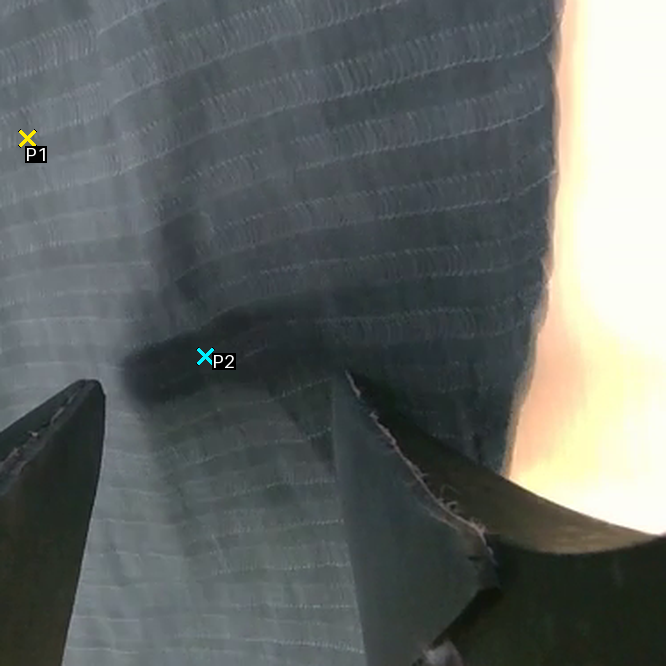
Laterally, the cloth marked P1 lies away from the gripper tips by 4.0 cm to the left.
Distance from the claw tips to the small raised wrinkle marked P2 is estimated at 0.8 cm.
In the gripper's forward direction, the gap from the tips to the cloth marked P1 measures 4.1 cm.
